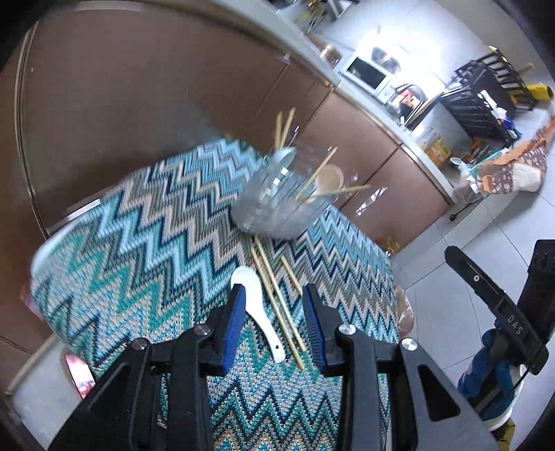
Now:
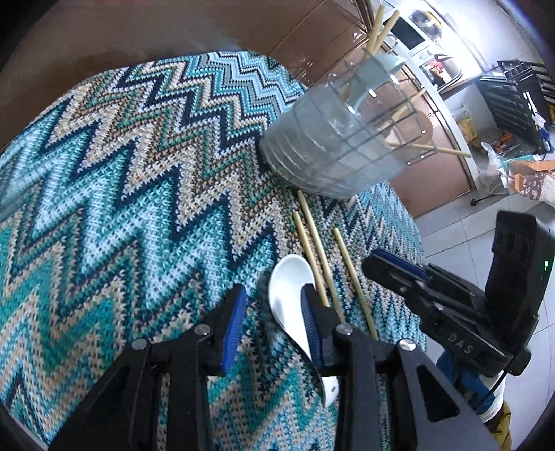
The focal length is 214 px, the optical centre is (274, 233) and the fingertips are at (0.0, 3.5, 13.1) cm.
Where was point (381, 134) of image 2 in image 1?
[291, 195]
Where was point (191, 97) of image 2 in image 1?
[189, 187]
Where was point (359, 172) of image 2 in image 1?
[289, 220]
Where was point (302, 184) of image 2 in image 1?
[258, 232]
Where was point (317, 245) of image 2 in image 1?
[266, 266]
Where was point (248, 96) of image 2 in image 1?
[224, 180]
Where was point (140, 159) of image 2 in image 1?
[168, 224]
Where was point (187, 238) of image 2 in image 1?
[192, 261]
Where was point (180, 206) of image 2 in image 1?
[189, 247]
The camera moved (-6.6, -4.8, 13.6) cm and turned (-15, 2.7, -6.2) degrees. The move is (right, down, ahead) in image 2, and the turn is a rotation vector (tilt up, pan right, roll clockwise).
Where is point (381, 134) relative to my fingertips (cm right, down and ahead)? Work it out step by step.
Same point in image 1: (291, 195)
Lens distortion: too large to triangulate
Depth ~ 13.3 cm
Right of the camera ~ 8.0 cm
Down from the camera ~ -7.5 cm
From the fingertips = (right, down, depth) - fingertips = (8.0, -7.5, 13.3) - (0.0, 3.5, 13.1) = (8.0, -11.0, 0.2) cm
Between the fingers? no
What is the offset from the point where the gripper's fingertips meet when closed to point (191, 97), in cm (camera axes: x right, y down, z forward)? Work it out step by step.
Same point in image 1: (189, 187)
Lens distortion: too large to triangulate
Depth ~ 16.2 cm
Right of the camera ~ -8.0 cm
Down from the camera ~ -13.0 cm
From the fingertips = (right, down, depth) - fingertips = (-8.0, -13.0, 16.2) - (0.0, 3.5, 13.1) = (-8.0, -16.5, 3.1) cm
Between the fingers? no
